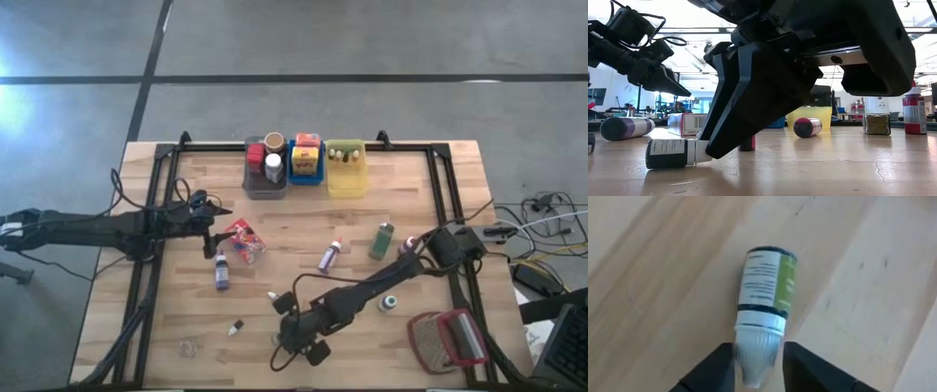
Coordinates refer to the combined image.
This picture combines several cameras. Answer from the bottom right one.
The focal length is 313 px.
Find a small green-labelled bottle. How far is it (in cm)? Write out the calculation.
Position in the image: (765, 294)
Opposite edges: (750, 386), (773, 247)
Size in pixels = √((773 - 750)² + (386 - 247)²) = 141 px
Physical size ≈ 4.8 cm
Distance from the camera = focal length × physical size / size in pixels = 313 × 4.8 / 141 = 10.7 cm
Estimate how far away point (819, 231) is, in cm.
13.2
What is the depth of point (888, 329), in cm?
13.0
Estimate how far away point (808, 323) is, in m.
0.123
